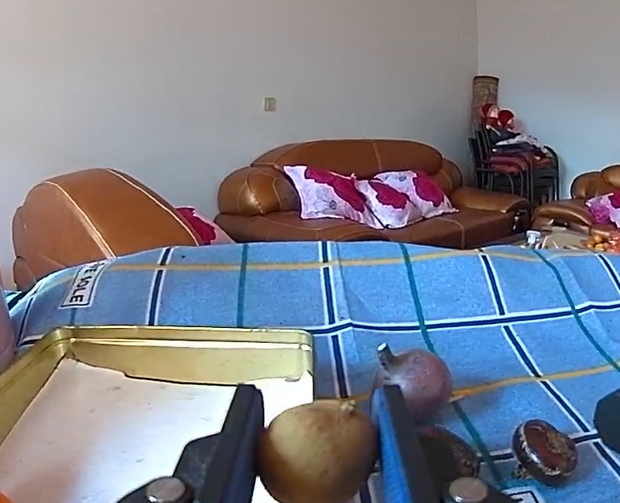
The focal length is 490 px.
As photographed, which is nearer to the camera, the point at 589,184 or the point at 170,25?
the point at 170,25

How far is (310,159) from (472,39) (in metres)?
2.607

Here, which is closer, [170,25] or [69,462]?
[69,462]

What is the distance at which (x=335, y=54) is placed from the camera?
3235 millimetres

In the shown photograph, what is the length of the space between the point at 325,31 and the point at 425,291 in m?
3.137

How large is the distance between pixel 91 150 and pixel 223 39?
3.381 ft

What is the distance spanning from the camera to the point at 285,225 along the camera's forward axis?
239.3 cm

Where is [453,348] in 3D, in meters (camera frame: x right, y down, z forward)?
(0.118, 0.079, 0.378)

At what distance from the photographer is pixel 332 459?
0.311 feet

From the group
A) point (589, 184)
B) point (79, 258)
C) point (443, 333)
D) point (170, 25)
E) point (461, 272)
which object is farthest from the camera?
point (589, 184)

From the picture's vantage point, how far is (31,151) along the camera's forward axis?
6.841 ft

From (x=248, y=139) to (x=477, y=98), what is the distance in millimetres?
2612

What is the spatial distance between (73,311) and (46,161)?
214.0 centimetres

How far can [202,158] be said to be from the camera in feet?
8.964

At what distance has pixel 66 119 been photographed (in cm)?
217.5

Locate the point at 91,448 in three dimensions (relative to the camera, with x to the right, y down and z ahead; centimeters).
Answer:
(-13.3, 11.7, 25.3)

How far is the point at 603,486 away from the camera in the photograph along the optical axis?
213 mm

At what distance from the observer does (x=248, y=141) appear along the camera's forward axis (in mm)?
2906

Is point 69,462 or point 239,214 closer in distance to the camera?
point 69,462

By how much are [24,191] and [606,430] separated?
2523 millimetres

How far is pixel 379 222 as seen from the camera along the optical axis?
260.8cm

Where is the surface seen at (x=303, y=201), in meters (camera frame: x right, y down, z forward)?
(-0.036, -0.267, 2.562)

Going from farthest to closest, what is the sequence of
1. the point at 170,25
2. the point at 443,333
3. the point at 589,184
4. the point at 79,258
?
the point at 589,184, the point at 170,25, the point at 79,258, the point at 443,333
